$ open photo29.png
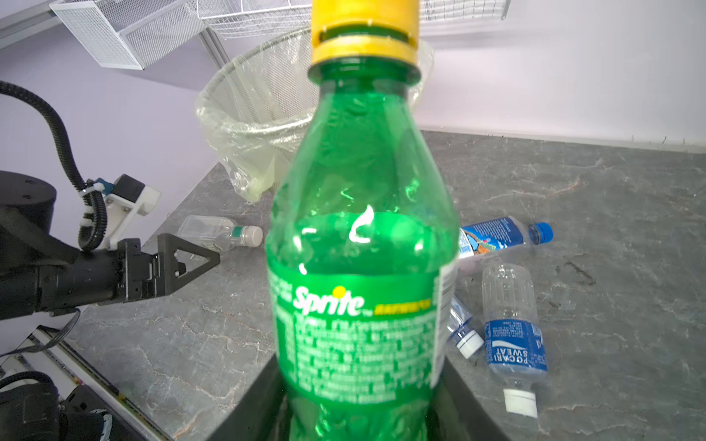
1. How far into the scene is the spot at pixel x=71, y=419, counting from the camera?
34.1 cm or so.
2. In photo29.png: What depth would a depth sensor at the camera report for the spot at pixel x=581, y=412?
The spot at pixel x=581, y=412 sits about 29.0 cm away.
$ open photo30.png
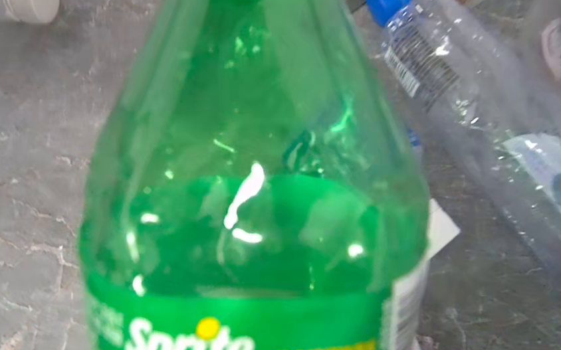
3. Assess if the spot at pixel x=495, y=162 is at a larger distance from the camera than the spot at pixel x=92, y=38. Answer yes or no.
no
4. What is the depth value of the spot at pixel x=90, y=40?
Somewhere near 35.5 cm.
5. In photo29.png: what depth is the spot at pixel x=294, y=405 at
Estimated at 6.5 cm.
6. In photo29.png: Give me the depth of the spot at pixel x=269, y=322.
Maybe 42.9 cm.
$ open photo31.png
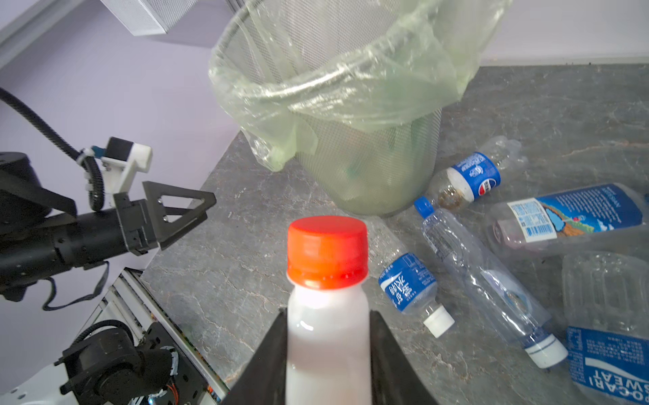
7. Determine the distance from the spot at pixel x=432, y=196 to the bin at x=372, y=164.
roughly 12.8 cm
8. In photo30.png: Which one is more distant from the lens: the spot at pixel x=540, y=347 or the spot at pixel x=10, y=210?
The spot at pixel x=10, y=210 is deeper.
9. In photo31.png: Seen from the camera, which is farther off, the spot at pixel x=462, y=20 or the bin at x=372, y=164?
Looks like the bin at x=372, y=164.
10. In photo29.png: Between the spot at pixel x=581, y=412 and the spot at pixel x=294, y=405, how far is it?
~39.9 cm
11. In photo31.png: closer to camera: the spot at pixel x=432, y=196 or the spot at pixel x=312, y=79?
The spot at pixel x=312, y=79 is in front.
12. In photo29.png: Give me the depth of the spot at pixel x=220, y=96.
Its depth is about 35.0 cm.
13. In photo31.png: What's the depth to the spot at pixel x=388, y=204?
Close to 36.7 cm.
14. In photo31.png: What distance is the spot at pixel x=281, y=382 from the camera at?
The spot at pixel x=281, y=382 sits about 7.8 cm away.
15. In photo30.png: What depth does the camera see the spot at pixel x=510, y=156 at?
The spot at pixel x=510, y=156 sits about 22.8 cm away.
